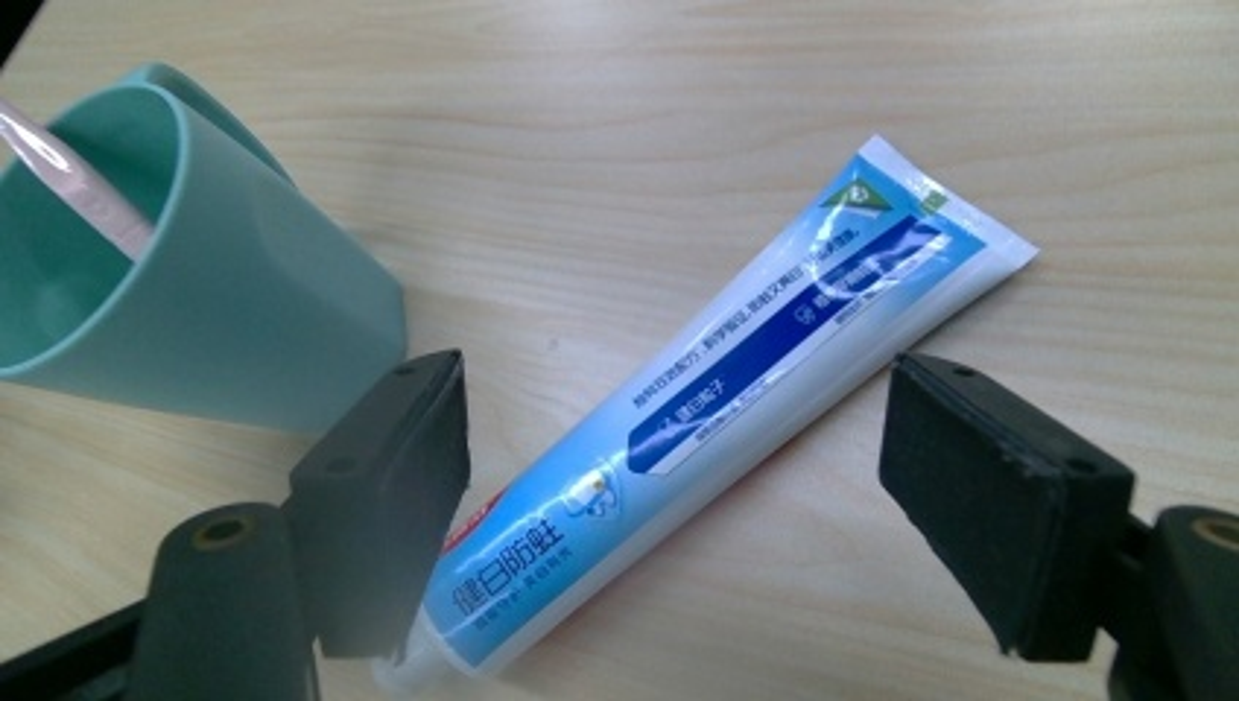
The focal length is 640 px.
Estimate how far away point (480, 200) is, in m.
0.253
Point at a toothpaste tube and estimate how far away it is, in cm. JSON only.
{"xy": [889, 255], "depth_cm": 17.5}
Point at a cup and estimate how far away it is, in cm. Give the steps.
Position in the image: (238, 328)
Edge pixels: (72, 392), (287, 182)
Span in the image = √((287 − 72)² + (392 − 182)²) = 301 px
Actual span ≈ 8.0 cm
Depth = focal length × actual span ÷ span in the image = 640 × 8.0 ÷ 301 = 17.0 cm
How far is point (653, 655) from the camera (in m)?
0.176
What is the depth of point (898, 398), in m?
0.095
